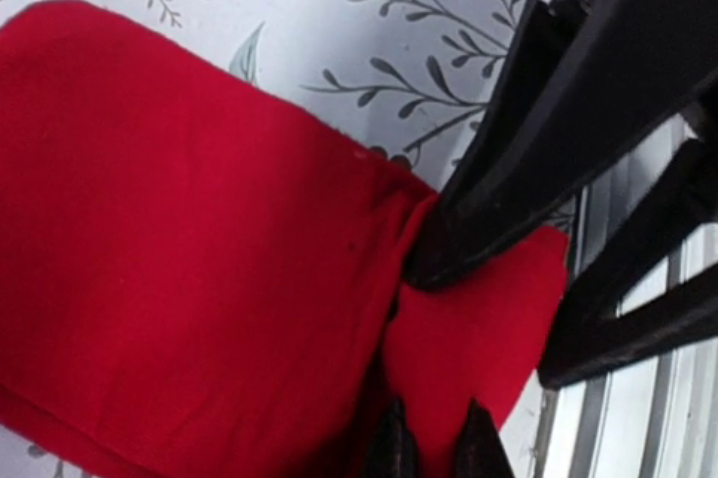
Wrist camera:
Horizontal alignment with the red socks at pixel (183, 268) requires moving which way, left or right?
left
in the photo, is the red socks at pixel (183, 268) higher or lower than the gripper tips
higher
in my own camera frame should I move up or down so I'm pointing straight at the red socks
up
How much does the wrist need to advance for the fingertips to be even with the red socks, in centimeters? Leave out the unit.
1.0
